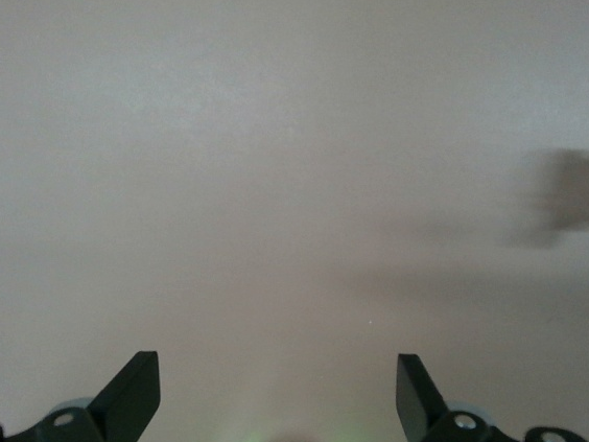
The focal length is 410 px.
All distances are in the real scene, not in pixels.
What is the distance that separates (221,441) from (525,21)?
2.577ft

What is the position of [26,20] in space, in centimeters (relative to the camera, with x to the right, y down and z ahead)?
(-38.5, -28.9, 59.1)

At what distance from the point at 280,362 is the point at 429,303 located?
25.1 cm

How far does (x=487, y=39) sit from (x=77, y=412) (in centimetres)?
62.1

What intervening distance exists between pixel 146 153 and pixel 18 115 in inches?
7.98

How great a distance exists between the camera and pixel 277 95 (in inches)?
22.85

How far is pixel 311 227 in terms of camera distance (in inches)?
23.85

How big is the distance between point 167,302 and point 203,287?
64mm

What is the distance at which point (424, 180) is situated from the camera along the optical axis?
583mm

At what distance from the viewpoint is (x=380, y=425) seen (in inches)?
25.46

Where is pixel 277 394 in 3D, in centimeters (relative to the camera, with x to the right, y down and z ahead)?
(-2.8, 28.2, 65.2)

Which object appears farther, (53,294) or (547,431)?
(53,294)

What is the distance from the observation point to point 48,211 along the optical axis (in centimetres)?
63.3

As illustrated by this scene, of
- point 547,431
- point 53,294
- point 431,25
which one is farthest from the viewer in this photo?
point 53,294

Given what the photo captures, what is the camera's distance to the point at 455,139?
0.570m

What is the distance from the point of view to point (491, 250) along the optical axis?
590 millimetres

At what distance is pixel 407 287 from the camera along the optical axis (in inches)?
23.96

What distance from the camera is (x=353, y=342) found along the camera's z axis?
0.628m

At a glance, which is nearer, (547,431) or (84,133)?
(547,431)

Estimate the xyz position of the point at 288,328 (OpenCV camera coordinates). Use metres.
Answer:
(-0.009, 0.169, 0.633)

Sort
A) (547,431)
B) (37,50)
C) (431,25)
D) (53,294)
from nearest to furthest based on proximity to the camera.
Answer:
(547,431), (431,25), (37,50), (53,294)

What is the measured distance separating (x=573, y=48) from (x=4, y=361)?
3.257ft

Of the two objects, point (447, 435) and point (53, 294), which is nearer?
point (447, 435)
